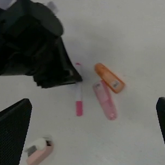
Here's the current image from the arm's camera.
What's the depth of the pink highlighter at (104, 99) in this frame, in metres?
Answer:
0.417 metres
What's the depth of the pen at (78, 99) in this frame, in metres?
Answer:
0.457 metres
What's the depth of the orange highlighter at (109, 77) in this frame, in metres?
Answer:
0.430 metres
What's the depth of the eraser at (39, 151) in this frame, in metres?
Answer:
0.432 metres
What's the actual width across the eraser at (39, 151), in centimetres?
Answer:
4.1 centimetres
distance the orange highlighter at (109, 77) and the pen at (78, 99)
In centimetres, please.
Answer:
8.6 centimetres
